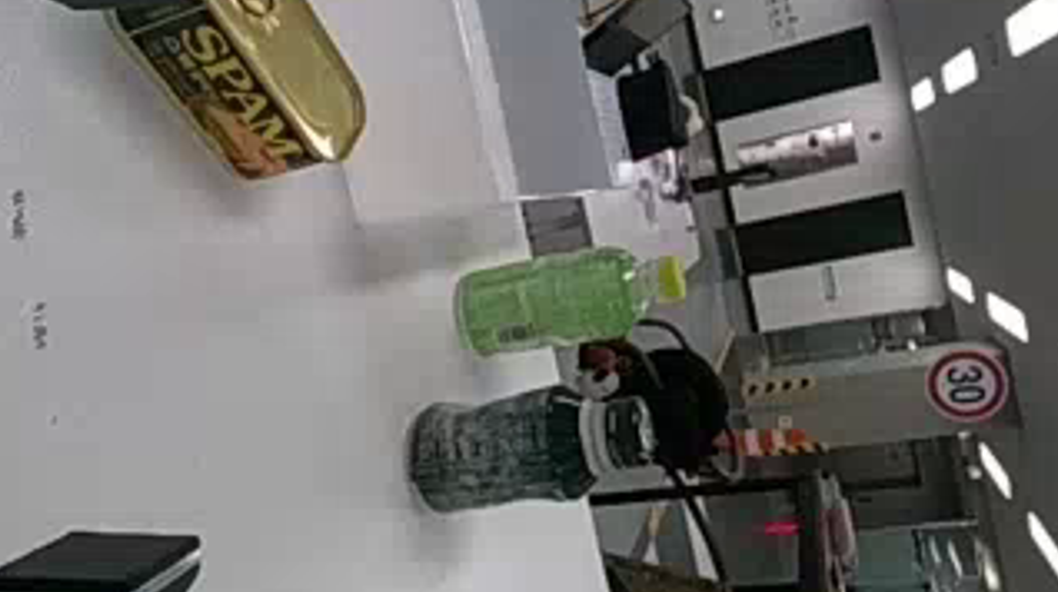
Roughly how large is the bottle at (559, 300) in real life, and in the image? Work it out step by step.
Actual span ≈ 15.5 cm
Endpoints: (457, 316), (684, 281)
Apparent span = √((684 − 457)² + (316 − 281)²) = 230 px
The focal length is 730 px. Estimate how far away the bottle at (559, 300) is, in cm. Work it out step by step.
Distance = focal length × actual span ÷ apparent span = 730 × 15.5 ÷ 230 = 49.2 cm
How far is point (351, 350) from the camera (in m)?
0.379
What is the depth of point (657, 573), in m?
1.588
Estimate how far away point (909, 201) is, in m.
8.258
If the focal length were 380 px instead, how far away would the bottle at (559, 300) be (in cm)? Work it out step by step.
Distance = focal length × actual span ÷ apparent span = 380 × 15.5 ÷ 230 = 25.6 cm
